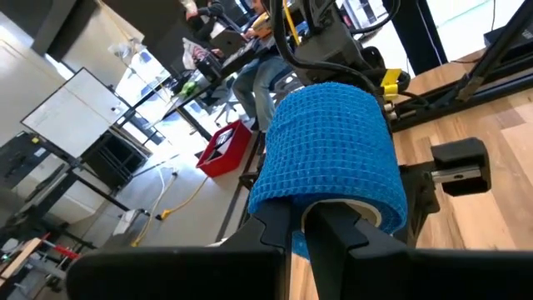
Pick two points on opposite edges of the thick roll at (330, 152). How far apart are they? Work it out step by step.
Physical size ≈ 5.1 cm
Edge pixels: (266, 143), (397, 163)
Apparent size = sqrt((397 - 266)^2 + (163 - 143)^2) = 133 px
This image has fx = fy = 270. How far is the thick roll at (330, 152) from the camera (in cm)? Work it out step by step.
Distance from the camera = focal length * physical size / apparent size = 270 * 5.1 / 133 = 10.4 cm
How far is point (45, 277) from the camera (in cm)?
277.4
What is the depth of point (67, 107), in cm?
341.8
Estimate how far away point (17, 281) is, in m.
2.36
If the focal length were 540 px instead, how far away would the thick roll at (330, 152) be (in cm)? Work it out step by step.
Distance from the camera = focal length * physical size / apparent size = 540 * 5.1 / 133 = 20.7 cm
